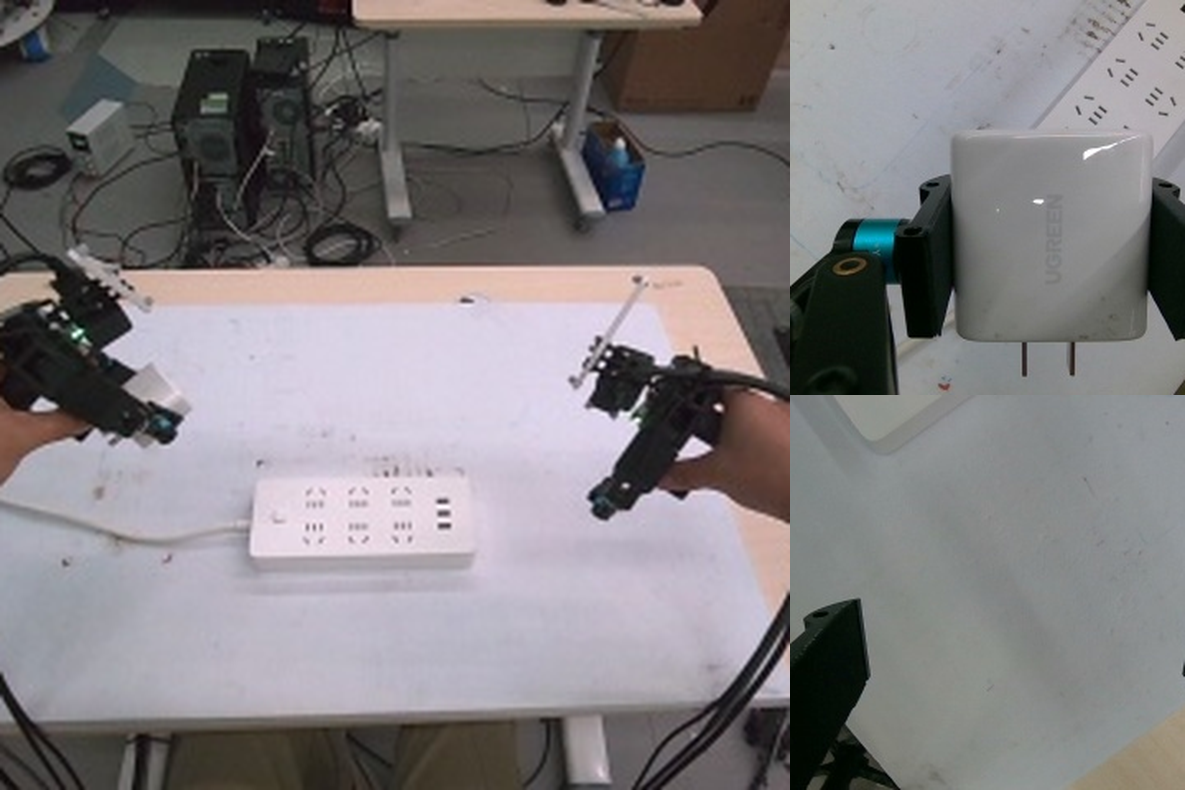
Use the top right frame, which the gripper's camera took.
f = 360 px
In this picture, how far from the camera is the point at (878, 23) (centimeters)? 33.0 cm
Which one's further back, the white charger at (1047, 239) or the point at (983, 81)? the point at (983, 81)
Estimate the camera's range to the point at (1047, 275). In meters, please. 0.088 m
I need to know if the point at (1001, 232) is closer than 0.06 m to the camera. no
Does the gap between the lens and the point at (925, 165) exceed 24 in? no
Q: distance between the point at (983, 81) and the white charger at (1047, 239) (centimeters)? 25.6 cm
